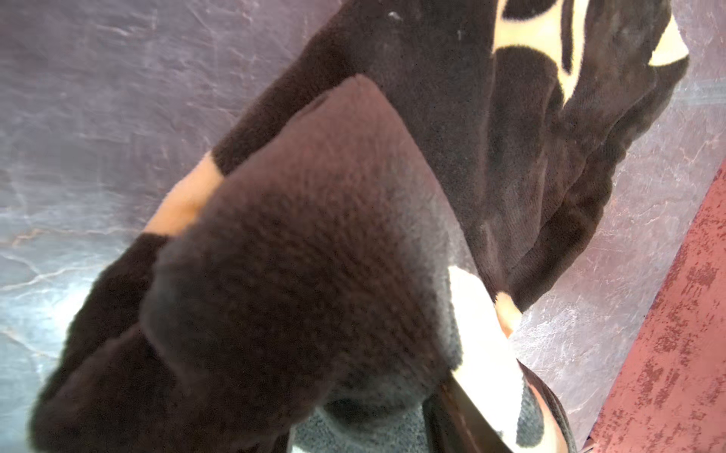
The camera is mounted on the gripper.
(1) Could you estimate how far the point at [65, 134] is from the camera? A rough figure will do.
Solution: 9 centimetres
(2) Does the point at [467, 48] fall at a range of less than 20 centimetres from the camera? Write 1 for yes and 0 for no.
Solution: 1
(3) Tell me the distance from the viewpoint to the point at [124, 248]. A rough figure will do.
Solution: 10 centimetres
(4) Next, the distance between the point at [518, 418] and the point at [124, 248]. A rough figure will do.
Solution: 18 centimetres
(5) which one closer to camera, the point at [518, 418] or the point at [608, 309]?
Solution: the point at [518, 418]
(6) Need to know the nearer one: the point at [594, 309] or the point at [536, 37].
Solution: the point at [536, 37]
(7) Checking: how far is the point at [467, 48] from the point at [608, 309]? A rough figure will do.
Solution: 46 centimetres
